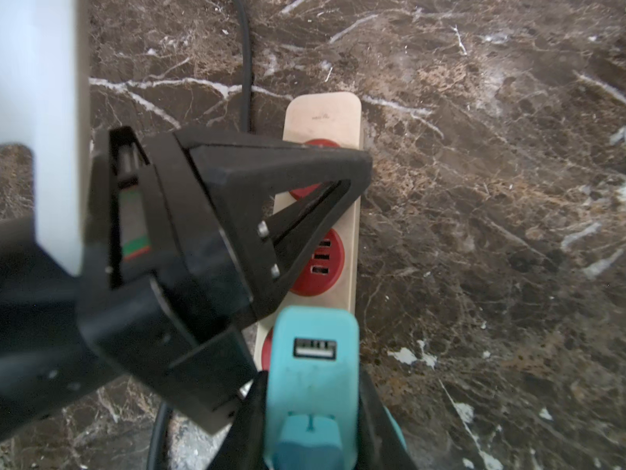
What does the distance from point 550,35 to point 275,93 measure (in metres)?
0.189

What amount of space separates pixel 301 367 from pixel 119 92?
0.269 metres

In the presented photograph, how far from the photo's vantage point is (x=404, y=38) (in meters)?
0.192

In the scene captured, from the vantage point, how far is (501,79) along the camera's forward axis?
0.568 ft

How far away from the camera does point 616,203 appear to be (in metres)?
0.146

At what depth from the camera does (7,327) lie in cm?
6.1

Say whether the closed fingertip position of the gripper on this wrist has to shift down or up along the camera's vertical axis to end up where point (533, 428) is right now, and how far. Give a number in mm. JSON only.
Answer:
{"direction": "down", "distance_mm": 37}

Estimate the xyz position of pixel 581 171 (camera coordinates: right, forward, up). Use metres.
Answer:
(0.155, 0.152, 0.034)

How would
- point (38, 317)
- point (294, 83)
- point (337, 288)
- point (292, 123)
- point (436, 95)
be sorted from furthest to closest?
point (294, 83) → point (436, 95) → point (292, 123) → point (337, 288) → point (38, 317)

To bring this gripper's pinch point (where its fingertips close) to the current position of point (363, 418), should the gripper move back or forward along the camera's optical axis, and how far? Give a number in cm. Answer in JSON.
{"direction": "back", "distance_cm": 2.3}

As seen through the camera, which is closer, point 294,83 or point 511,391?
point 511,391

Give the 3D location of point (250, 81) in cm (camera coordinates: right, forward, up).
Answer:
(-4.9, 20.3, 11.2)

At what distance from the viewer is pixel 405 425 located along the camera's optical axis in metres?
0.137

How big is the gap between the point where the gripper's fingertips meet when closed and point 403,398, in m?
0.072

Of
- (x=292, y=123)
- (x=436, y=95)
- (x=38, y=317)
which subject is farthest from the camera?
(x=436, y=95)

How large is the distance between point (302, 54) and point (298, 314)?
7.79 inches

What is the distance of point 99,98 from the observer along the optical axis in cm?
22.6

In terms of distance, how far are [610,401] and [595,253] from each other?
2.64 inches

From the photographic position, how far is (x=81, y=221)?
0.056 metres

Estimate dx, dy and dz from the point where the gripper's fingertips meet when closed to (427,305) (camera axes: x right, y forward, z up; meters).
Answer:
(0.065, 0.053, 0.013)

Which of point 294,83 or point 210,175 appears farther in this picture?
point 294,83

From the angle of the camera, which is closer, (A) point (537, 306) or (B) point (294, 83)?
(A) point (537, 306)

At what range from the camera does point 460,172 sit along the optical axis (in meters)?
0.163

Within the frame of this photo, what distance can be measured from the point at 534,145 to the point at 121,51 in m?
0.337

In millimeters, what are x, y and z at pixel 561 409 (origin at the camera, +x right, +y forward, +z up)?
(120, 129, -78)

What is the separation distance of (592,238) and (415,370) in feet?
0.383

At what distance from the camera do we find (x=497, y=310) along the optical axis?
14.3 cm
